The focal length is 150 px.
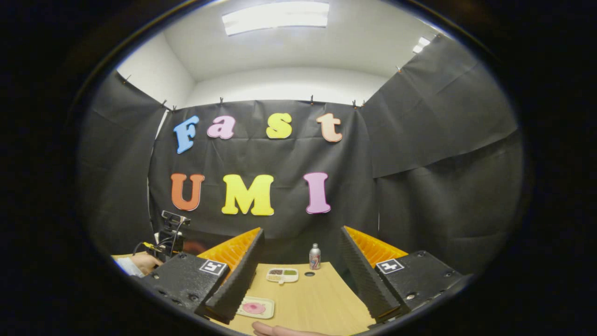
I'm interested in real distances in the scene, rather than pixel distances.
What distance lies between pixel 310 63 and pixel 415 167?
2136mm

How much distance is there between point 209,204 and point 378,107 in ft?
4.632

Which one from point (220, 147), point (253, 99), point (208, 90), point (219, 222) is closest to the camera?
point (219, 222)

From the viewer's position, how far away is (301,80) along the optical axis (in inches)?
62.12

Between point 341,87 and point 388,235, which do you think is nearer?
point 388,235

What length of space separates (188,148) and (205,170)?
0.878ft

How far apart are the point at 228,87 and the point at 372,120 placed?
174.8cm

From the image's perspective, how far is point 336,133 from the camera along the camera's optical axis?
106.2 centimetres

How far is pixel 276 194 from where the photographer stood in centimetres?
93.4

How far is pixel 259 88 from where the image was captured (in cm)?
151.0

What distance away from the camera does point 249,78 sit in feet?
5.095

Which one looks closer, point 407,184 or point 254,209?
point 407,184

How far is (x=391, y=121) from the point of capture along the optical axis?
2.602 feet

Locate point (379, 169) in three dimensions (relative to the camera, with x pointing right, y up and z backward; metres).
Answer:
(0.545, 0.009, -0.912)

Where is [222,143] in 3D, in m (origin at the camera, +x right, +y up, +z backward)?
(-0.557, 0.220, -0.970)

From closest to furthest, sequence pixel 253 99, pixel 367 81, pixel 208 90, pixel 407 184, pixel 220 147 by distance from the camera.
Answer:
pixel 407 184 < pixel 220 147 < pixel 253 99 < pixel 208 90 < pixel 367 81

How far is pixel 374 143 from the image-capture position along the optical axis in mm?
974

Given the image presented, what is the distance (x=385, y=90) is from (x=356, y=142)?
20.41 inches

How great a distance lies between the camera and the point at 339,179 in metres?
0.984

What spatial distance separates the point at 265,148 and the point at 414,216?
105.2 centimetres

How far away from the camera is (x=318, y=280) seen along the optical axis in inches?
21.36

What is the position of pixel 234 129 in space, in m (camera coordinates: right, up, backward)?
(-0.492, 0.358, -1.018)

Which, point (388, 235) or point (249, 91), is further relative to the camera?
point (249, 91)
